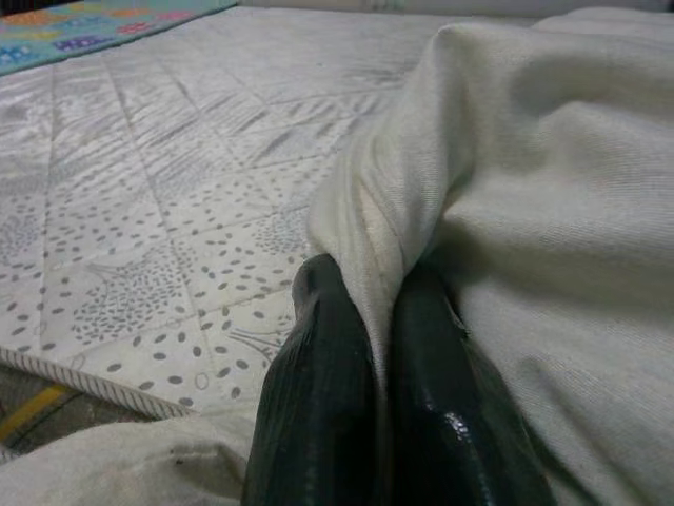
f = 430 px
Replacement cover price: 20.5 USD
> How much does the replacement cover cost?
The replacement cover costs 20.5 USD.
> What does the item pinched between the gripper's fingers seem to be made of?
It seems to be made of soft woven fabric.
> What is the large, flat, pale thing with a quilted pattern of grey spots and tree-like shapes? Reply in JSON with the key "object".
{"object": "mattress"}
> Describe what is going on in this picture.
Two dark, shiny gripper fingers are pinching a fold of plain, light-coloured material in the foreground. Behind it is a broad, pale quilted surface with a printed pattern, and part of something brightly coloured shows at the top left.
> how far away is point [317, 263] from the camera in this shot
83 mm
